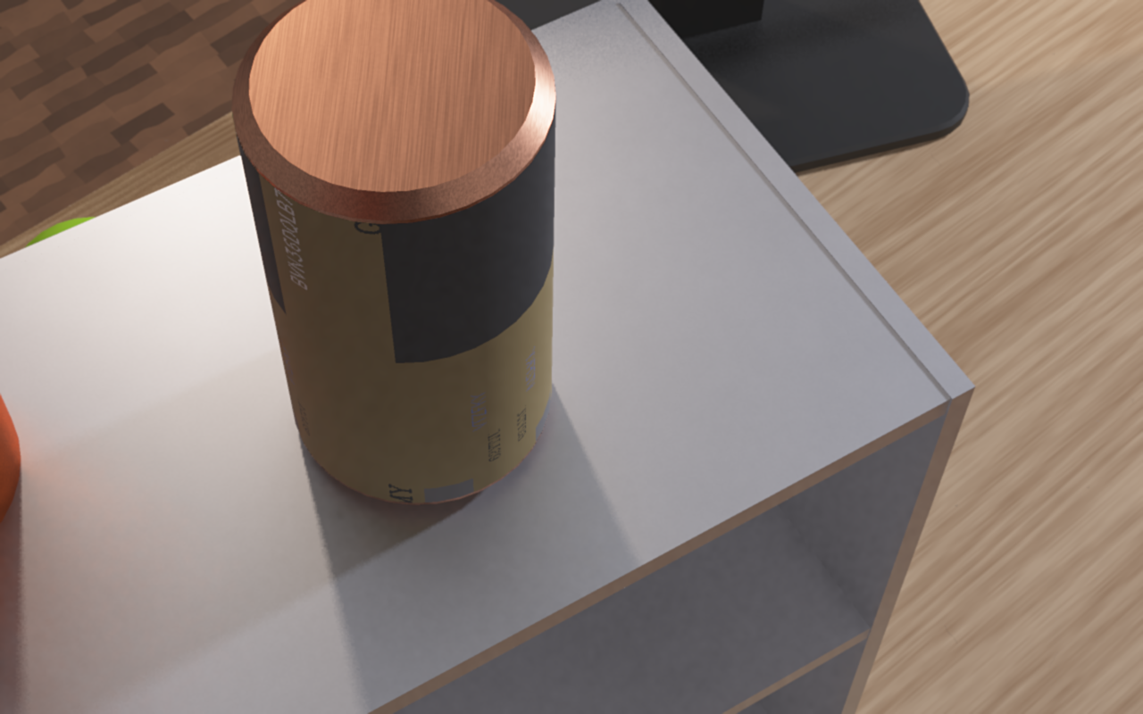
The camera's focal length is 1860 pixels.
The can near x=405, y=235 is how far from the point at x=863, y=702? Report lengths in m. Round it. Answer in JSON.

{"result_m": 0.43}

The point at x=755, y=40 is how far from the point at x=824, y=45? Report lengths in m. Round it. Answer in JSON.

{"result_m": 0.03}

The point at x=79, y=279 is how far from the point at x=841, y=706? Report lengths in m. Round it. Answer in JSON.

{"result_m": 0.31}

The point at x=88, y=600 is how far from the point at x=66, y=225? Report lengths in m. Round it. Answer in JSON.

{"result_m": 0.37}

